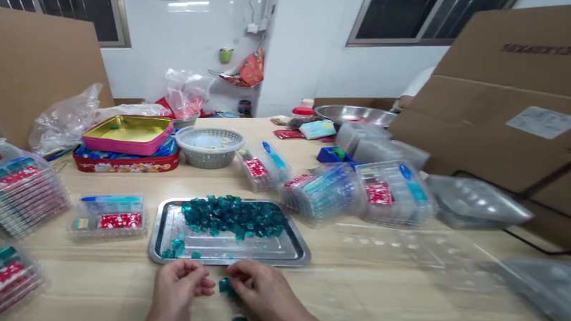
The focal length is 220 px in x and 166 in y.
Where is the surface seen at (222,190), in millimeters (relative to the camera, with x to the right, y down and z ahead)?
(-174, 119, 641)

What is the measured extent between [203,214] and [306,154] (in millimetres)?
557

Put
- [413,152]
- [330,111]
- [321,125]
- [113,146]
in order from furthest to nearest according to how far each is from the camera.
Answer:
[330,111] → [321,125] → [413,152] → [113,146]

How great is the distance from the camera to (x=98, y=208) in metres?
0.377

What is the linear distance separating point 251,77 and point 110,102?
1.119 m

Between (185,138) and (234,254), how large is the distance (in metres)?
0.487

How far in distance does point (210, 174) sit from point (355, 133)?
0.557 metres

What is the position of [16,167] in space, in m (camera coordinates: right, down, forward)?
(-0.520, 0.030, 0.283)

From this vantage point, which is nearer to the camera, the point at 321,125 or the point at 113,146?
the point at 113,146

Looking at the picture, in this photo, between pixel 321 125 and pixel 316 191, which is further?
pixel 321 125

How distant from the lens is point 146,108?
0.670 metres

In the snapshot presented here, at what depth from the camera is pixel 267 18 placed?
5.027 ft

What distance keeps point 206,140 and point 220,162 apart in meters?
0.130

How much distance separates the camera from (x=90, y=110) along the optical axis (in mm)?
548

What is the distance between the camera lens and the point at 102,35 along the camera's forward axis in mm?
1349

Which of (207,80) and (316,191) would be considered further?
(207,80)

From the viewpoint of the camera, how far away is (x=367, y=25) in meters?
2.275

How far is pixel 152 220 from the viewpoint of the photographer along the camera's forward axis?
465 millimetres

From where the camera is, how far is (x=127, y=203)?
1.348ft

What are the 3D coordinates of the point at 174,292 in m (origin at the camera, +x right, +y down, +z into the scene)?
(-0.137, 0.228, 0.273)

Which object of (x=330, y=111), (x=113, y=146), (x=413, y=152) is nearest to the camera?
(x=113, y=146)

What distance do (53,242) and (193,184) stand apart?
384mm

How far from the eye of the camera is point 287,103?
1.996 meters
